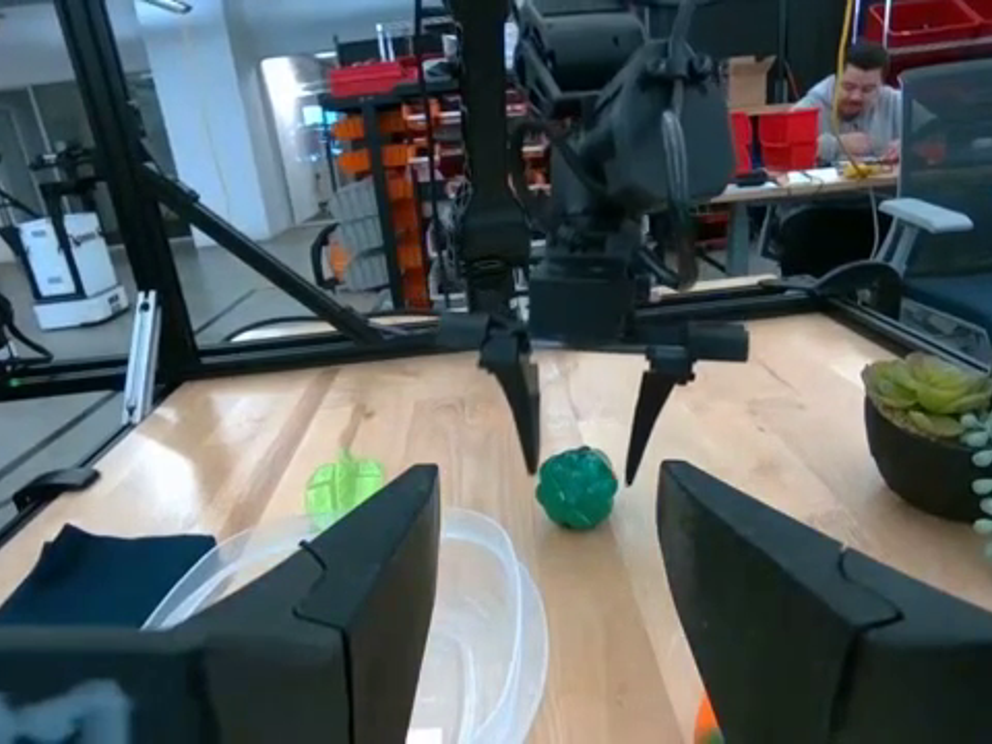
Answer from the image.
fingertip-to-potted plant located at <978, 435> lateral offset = Right 0.241 m.
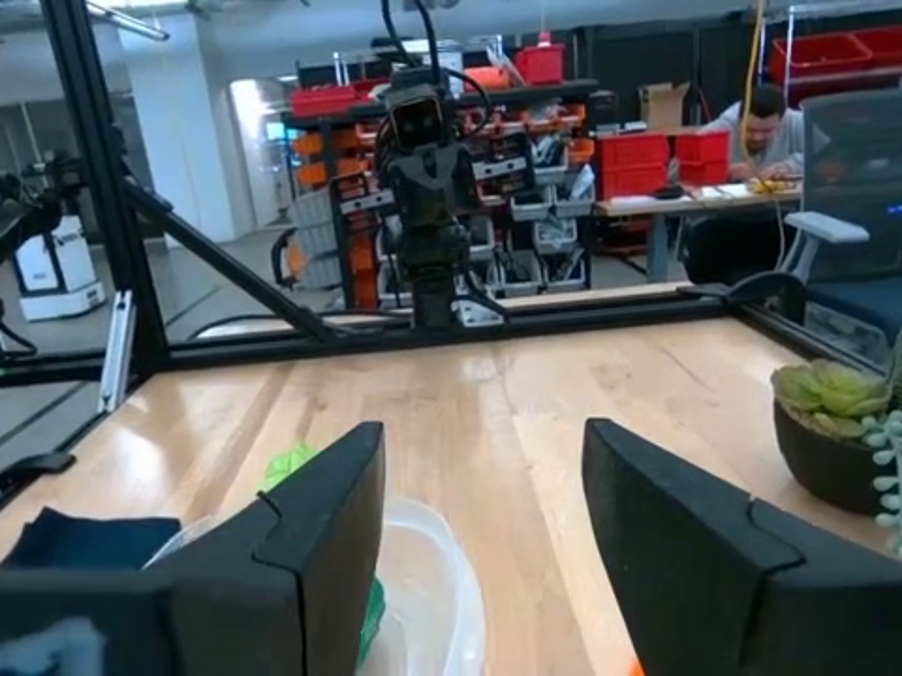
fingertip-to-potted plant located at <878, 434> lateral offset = Right 0.243 m.
